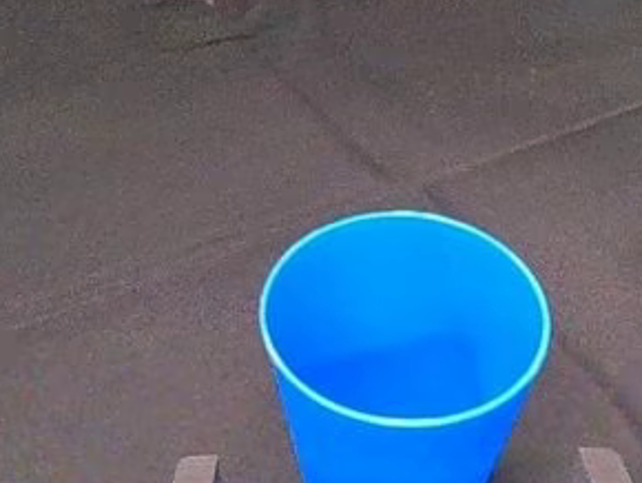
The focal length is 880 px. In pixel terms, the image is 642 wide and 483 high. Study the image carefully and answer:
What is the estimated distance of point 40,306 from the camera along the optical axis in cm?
30.6

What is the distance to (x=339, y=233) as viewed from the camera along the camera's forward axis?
215 mm

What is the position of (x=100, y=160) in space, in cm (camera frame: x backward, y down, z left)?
(-36.7, -3.4, 9.2)

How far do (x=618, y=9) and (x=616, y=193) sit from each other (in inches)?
6.25

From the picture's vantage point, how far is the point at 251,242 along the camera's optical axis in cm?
32.9

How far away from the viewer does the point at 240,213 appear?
34.1 cm

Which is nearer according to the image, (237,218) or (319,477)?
(319,477)

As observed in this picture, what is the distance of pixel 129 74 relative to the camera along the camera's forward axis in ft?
1.361

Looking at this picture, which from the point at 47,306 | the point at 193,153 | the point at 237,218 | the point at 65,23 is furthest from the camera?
the point at 65,23

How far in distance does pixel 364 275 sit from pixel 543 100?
0.208 metres

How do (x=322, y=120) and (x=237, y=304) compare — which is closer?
(x=237, y=304)

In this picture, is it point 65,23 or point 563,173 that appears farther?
point 65,23

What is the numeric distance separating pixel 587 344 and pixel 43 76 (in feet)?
0.908

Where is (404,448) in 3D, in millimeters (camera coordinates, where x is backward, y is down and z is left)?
(-177, 41, -17)

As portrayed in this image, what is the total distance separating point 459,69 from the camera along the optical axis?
0.417m

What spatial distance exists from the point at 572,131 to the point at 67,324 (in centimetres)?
22.6

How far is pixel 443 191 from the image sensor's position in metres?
0.351

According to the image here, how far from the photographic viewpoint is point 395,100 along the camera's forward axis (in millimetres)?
398

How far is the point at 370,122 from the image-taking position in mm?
385

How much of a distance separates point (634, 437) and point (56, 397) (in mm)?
179

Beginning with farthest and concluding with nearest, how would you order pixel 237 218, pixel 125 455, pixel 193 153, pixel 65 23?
1. pixel 65 23
2. pixel 193 153
3. pixel 237 218
4. pixel 125 455

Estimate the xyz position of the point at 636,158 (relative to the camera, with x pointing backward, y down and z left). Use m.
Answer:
(-0.366, -0.035, -0.134)

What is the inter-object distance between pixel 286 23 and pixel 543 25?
0.134 metres
